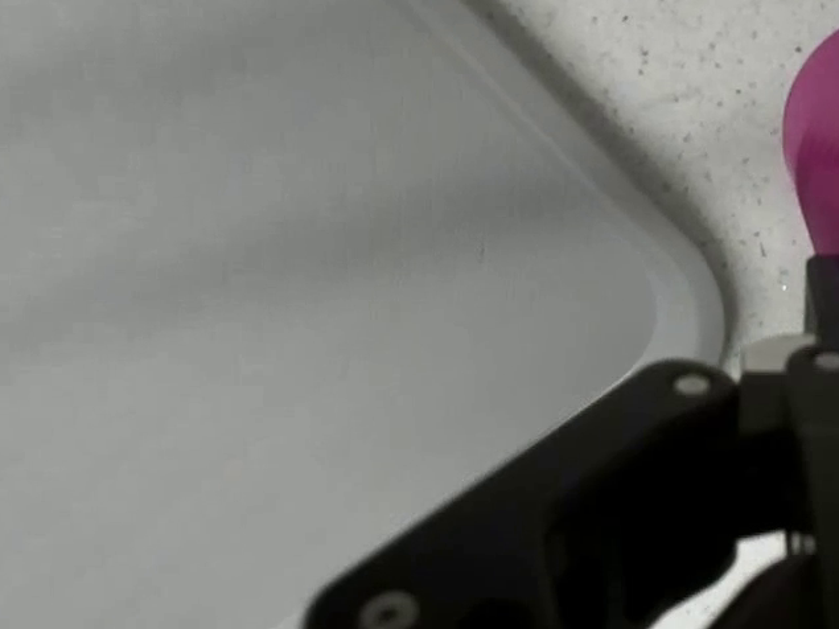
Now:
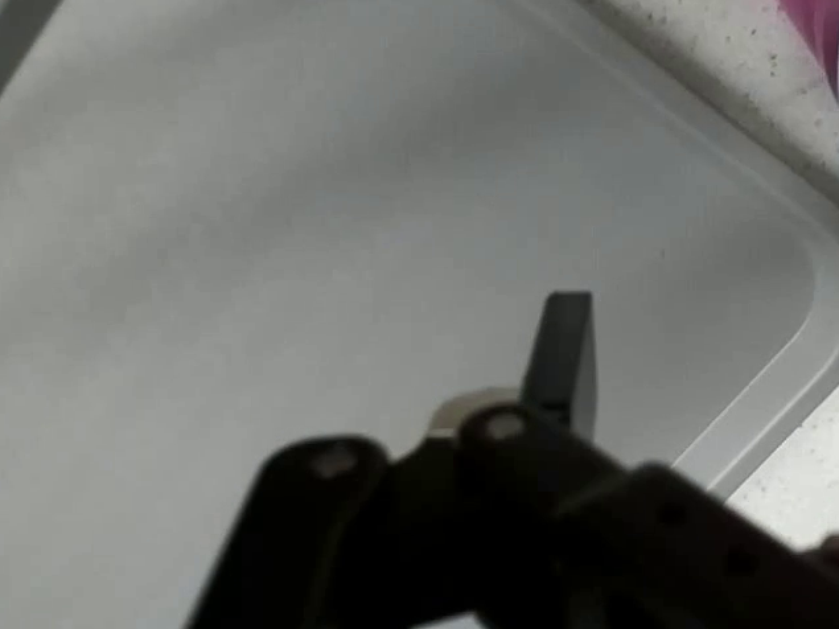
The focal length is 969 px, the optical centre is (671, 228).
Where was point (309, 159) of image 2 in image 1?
[61, 49]
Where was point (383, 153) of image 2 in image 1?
[157, 62]
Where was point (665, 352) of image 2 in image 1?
[476, 359]
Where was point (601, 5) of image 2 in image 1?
out of view
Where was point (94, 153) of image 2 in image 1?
out of view
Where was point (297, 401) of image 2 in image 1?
[21, 334]
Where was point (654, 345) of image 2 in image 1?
[464, 349]
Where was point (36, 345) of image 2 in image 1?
out of view
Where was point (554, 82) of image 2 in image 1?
[379, 19]
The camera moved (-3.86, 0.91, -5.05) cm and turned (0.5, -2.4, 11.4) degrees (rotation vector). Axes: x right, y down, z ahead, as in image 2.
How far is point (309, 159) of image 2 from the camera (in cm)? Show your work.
In image 1: (61, 49)
Lens distortion: small
Without the rotation = (61, 49) rotated by (-0.5, 2.4, -11.4) degrees = (95, 179)
Shift in x = 95 − 309 = -214 px
Pixels from centre = 95 − 671 = -576 px
Depth = (focal length × move right − pixels from centre × move ahead) / shift = (969 × (-3.86) − (-576) × (-5.05)) / (-214) = (-3740.34 − 2908.8) / (-214) = -6649.14 / (-214) = 31.1 cm
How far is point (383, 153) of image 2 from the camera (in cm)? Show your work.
In image 1: (157, 62)
Lens distortion: small
Without the rotation = (157, 62) rotated by (-0.5, 2.4, -11.4) degrees = (187, 173)
Shift in x = 187 − 383 = -196 px
Pixels from centre = 187 − 671 = -484 px
Depth = (focal length × move right − pixels from centre × move ahead) / shift = (969 × (-3.86) − (-484) × (-5.05)) / (-196) = (-3740.34 − 2444.2) / (-196) = -6184.54 / (-196) = 31.6 cm
